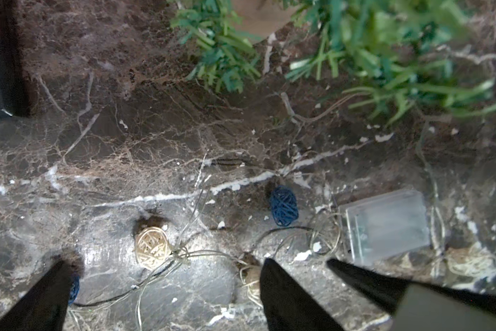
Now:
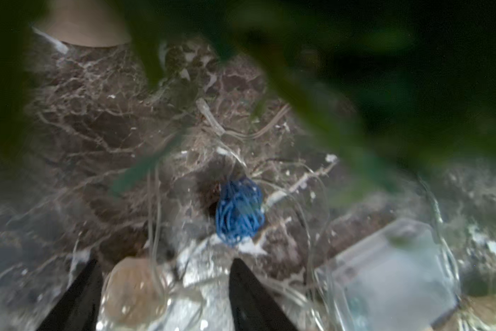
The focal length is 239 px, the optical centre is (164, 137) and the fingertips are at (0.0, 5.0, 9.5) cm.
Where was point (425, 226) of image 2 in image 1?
[419, 193]
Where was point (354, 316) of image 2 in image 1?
[360, 234]
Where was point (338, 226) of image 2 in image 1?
[359, 183]
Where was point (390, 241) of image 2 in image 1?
[392, 197]
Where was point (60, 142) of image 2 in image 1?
[204, 98]
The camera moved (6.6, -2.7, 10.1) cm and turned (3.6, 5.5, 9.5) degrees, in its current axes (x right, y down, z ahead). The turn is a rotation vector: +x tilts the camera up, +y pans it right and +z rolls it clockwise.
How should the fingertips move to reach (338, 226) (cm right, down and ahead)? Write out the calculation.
In image 1: (359, 183)
Lens distortion: small
With the camera's turn undone = (359, 183) rotated by (-3.6, -5.5, -9.5) degrees = (331, 166)
Parallax in y = 166 - 226 = -60 px
Pixels from centre = 166 - 137 = 29 px
Depth = (focal length * move down - pixels from centre * move ahead) / parallax = (239 * (-2.7) - 29 * 10.1) / (-60) = (-645.3 - 292.9) / (-60) = -938.2 / (-60) = 15.6 cm
Right of the camera ~ 11.4 cm
Down from the camera ~ 5.5 cm
From the fingertips = (right, down, depth) - fingertips = (11.4, 5.5, 15.6) - (0.0, 5.0, 9.5) = (11.4, 0.5, 6.1) cm
Between the fingers? no
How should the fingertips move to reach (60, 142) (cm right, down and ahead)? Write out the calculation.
In image 1: (204, 98)
Lens distortion: small
With the camera's turn undone = (204, 98) rotated by (-3.6, -5.5, -9.5) degrees = (175, 109)
Parallax in x = 175 - 60 = 115 px
Pixels from centre = 175 - 164 = 11 px
Depth = (focal length * move right - pixels from centre * move ahead) / parallax = (239 * 6.6 - 11 * 10.1) / 115 = (1577.4 - 111.1) / 115 = 1466.3 / 115 = 12.8 cm
Right of the camera = (x - centre x) * depth / focal length = (60 - 164) * 12.8 / 239 = -5.6 cm
Down from the camera = (y - centre y) * depth / focal length = (142 - 137) * 12.8 / 239 = 0.3 cm
From the fingertips = (right, down, depth) - fingertips = (-5.6, 0.3, 12.8) - (0.0, 5.0, 9.5) = (-5.6, -4.7, 3.3) cm
Between the fingers? no
